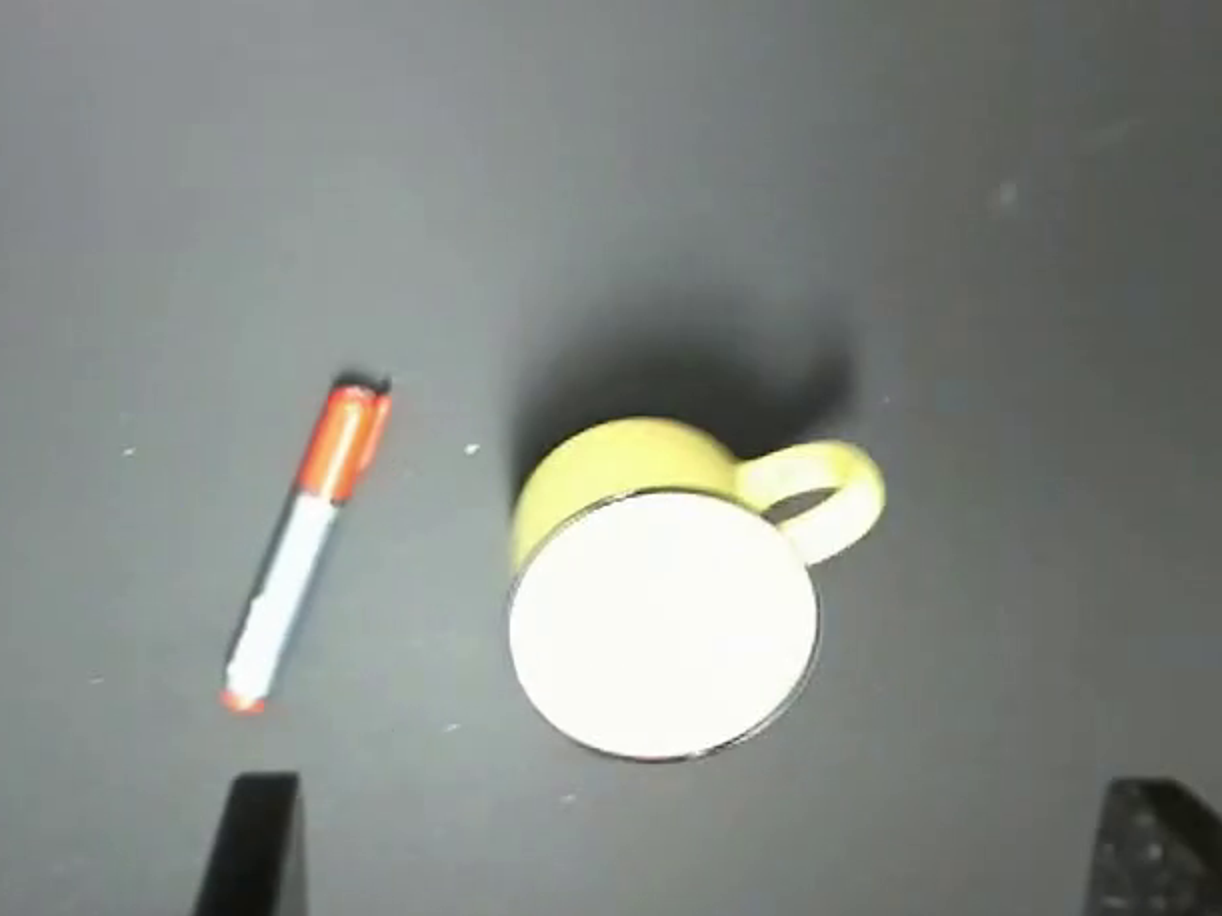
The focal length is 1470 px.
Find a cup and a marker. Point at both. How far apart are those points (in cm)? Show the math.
Cup: pixel (659, 619), depth: about 45.4 cm
Marker: pixel (357, 399), depth: about 50.2 cm
Gap across the image: about 12.3 cm
Depth gap = 50.2 - 45.4 = 4.8 cm
Total distance = sqrt(gap across the image^2 + depth gap^2) = sqrt(12.3^2 + 4.8^2) = 13.2 cm
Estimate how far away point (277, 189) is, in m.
0.477
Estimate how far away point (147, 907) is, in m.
0.615
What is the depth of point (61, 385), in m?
0.509
